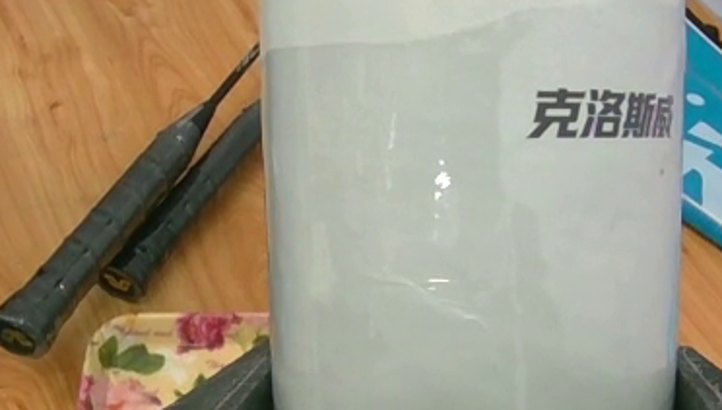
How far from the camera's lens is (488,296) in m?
0.10

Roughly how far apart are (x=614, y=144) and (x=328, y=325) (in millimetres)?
41

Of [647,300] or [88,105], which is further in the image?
[88,105]

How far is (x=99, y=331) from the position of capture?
1.453 ft

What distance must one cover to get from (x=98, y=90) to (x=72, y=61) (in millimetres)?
36

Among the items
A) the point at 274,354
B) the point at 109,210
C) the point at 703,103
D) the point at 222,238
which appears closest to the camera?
the point at 274,354

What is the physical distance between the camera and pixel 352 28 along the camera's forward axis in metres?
0.10

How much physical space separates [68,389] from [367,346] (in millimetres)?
373

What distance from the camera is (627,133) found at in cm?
9.9

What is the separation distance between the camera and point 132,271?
0.47m

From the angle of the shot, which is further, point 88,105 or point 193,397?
point 88,105

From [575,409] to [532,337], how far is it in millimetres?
11

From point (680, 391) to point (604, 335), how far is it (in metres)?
0.02

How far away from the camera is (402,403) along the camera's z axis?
0.324 ft

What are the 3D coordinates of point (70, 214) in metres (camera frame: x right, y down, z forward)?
(-0.168, 0.007, 0.517)

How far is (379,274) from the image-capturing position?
0.10 m

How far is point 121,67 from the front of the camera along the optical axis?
24.38 inches

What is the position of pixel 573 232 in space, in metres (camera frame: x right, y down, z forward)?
(0.025, 0.003, 0.097)

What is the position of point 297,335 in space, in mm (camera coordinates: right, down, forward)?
(-8, 17, 107)

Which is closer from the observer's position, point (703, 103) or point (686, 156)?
point (686, 156)

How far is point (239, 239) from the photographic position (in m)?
0.52

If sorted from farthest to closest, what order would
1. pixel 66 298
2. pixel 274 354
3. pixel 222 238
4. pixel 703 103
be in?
pixel 703 103, pixel 222 238, pixel 66 298, pixel 274 354

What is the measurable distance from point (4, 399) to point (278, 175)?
14.62 inches
